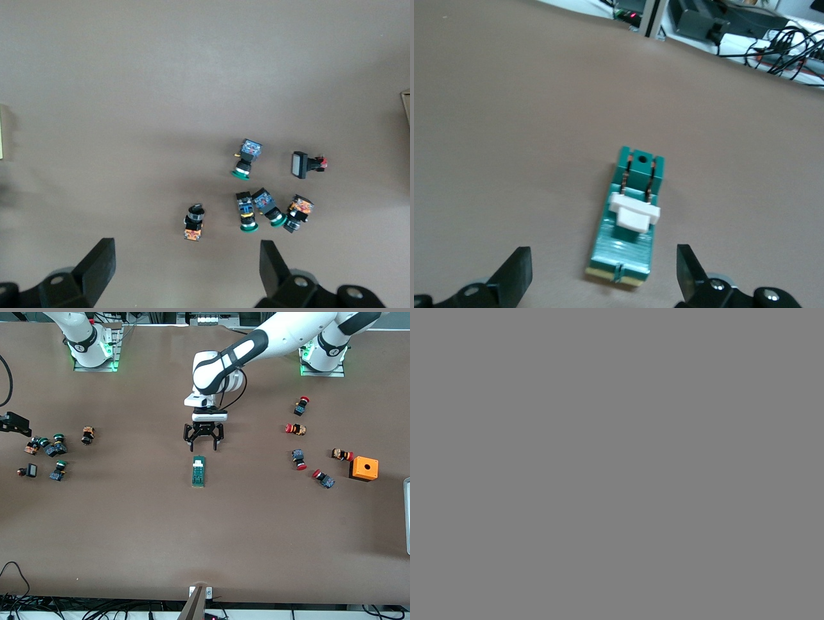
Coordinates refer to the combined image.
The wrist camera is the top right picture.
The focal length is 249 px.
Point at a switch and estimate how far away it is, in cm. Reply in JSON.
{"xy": [628, 219], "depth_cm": 17.6}
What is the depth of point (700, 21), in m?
0.573
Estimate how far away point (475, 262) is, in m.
0.175
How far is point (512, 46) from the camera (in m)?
0.381
